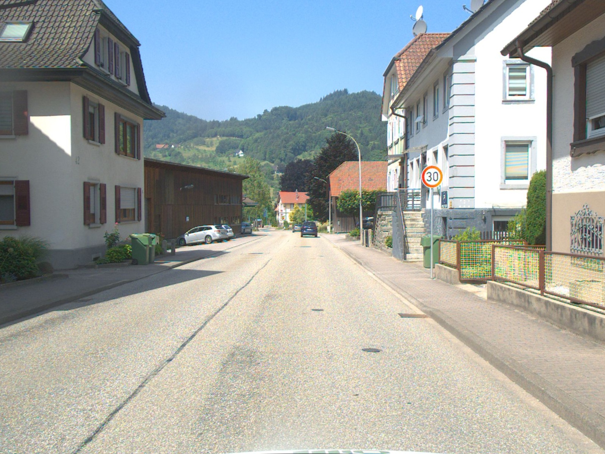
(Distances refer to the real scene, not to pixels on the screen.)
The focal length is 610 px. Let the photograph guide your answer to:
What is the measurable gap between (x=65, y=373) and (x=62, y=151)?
53.6ft

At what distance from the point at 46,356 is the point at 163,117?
24.7 metres

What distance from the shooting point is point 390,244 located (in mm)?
30060

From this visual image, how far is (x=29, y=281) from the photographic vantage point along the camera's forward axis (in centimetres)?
1501

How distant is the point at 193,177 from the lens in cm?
6100

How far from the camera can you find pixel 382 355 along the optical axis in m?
7.27

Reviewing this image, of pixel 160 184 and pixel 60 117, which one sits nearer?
pixel 60 117

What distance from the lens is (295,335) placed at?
27.7 feet

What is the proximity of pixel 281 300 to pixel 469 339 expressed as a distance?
15.7 feet

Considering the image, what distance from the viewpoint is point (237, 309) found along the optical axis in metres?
10.8

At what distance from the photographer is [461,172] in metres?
20.3

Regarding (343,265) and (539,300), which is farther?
(343,265)

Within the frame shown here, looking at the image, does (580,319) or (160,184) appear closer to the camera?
(580,319)

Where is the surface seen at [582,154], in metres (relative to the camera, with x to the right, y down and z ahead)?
(4.79, -1.17, 10.36)

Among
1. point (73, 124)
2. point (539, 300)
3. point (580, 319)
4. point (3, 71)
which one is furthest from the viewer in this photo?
point (73, 124)

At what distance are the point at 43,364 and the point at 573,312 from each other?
21.4 ft

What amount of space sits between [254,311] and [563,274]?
500 centimetres

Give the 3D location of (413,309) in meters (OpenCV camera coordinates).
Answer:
(2.05, 1.45, 11.26)

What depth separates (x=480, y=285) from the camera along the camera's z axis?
14330mm

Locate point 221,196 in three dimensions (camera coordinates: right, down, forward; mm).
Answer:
(-9290, -3329, 69775)

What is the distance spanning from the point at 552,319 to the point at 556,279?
0.55 m

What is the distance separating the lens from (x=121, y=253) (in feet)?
73.6

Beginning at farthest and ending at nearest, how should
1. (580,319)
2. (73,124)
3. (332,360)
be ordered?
(73,124)
(580,319)
(332,360)
